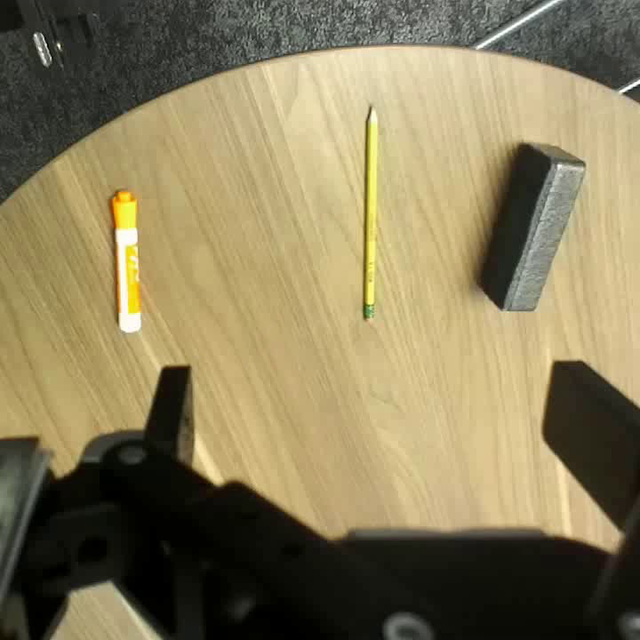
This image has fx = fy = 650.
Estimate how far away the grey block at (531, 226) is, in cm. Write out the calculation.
Physical span: about 13.2 cm
Endpoints: (506, 310), (555, 147)
Span in pixels = sqrt((555 - 506)^2 + (310 - 147)^2) = 170 px
Depth = focal length * physical span / span in pixels = 650 * 13.2 / 170 = 50.5 cm
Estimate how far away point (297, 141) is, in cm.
50.6
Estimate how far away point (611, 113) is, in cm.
52.3
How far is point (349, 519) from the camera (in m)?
0.719
